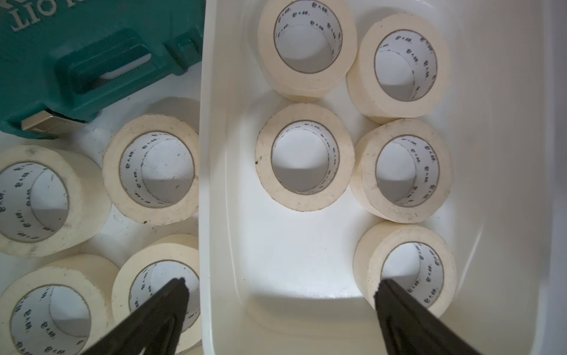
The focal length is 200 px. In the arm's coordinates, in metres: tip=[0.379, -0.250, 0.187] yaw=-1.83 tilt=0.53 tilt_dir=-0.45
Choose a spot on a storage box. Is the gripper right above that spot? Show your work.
Storage box: pixel (275, 261)
Spot straight below the gripper: (268, 225)
Offset right in the picture ≈ 0.010 m
Offset up in the picture ≈ -0.045 m
Picture right, in the arm's axes = (cos(yaw), sin(yaw)) = (cos(-1.83), sin(-1.83)) = (-0.256, -0.967)
Picture up, in the arm's axes = (-sin(yaw), cos(yaw)) = (0.967, -0.256)
Move = offset right · picture right + offset up · picture up = 0.010 · (-0.256, -0.967) + (-0.045) · (0.967, -0.256) = (-0.046, 0.002) m
Goal = tip + move = (0.379, -0.250) + (-0.046, 0.002) = (0.333, -0.248) m
Length of the move = √((-0.046)² + 0.002²) = 0.046 m
Lined up (within 0.02 m)? 0.046 ≥ 0.02, so no
